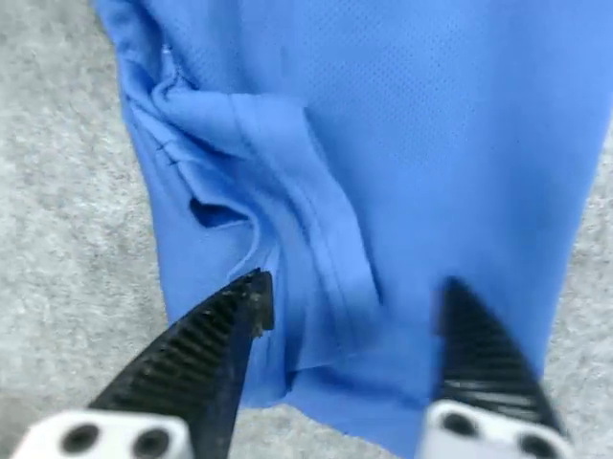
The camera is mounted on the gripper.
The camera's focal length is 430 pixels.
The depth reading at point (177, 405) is 8 centimetres.
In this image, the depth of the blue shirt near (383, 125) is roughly 13 centimetres.
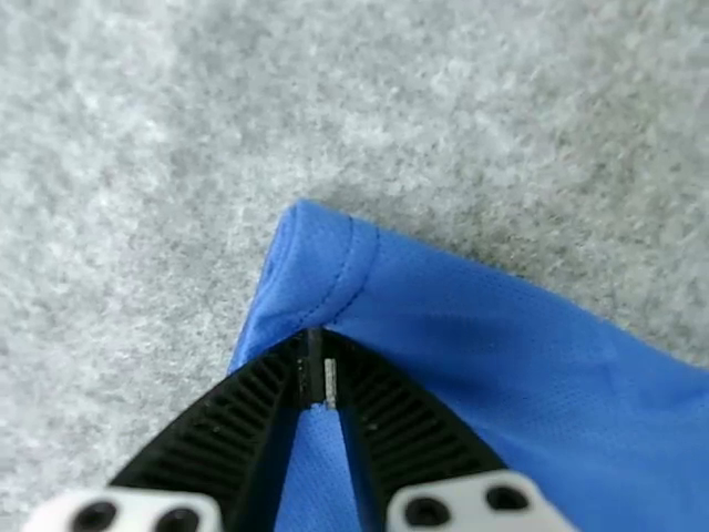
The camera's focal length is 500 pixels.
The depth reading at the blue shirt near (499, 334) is 12 centimetres.
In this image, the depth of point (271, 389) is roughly 10 centimetres.
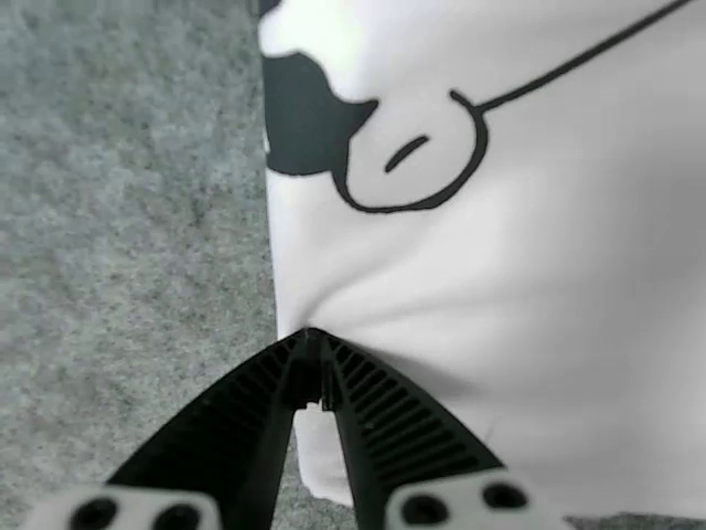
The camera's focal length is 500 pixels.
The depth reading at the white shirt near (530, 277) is 13 centimetres.
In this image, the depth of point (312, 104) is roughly 12 centimetres.
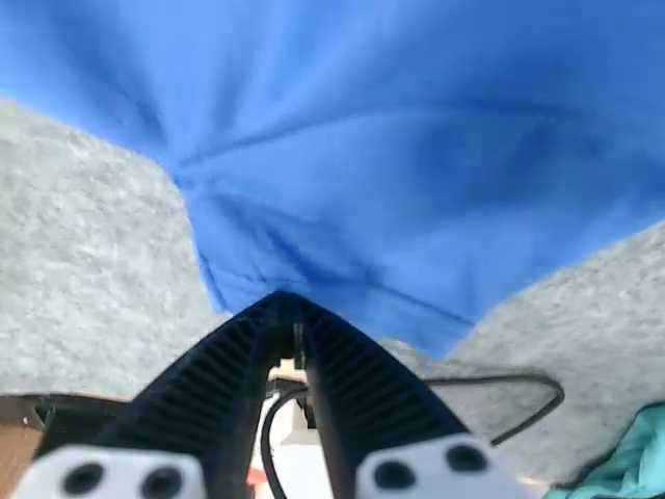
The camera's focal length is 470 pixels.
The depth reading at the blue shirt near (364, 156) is 13 centimetres.
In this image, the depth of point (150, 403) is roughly 9 centimetres.
